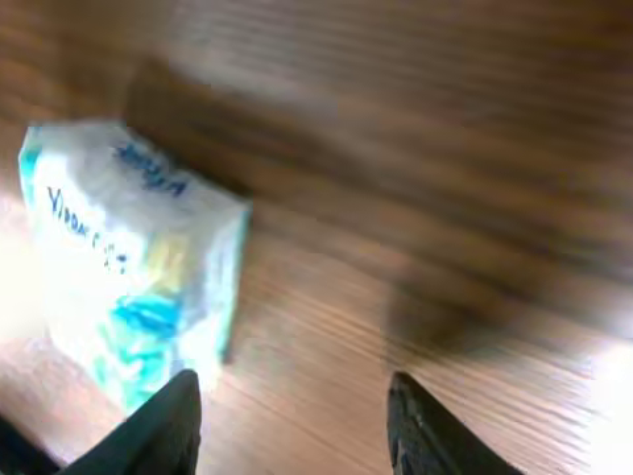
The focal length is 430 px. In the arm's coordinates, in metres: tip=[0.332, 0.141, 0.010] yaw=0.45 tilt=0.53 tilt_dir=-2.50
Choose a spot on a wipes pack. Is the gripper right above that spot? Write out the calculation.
Wipes pack: pixel (139, 226)
Spot straight below the gripper: (331, 336)
Gap right in the picture: about -0.031 m
Gap up in the picture: about 0.036 m
Picture right, in the arm's axes = (cos(yaw), sin(yaw)) = (cos(0.45), sin(0.45)) = (0.900, 0.435)
Picture up, in the arm's axes = (-sin(yaw), cos(yaw)) = (-0.435, 0.900)
Move = gap right * picture right + gap up * picture up = -0.031 * (0.900, 0.435) + 0.036 * (-0.435, 0.900) = (-0.044, 0.019) m
New position = tip + move = (0.332, 0.141) + (-0.044, 0.019) = (0.288, 0.160) m
Distance to move = sqrt((-0.044)^2 + 0.019^2) = 0.048 m
Lined up (within 0.02 m)? 0.048 >= 0.02, so no
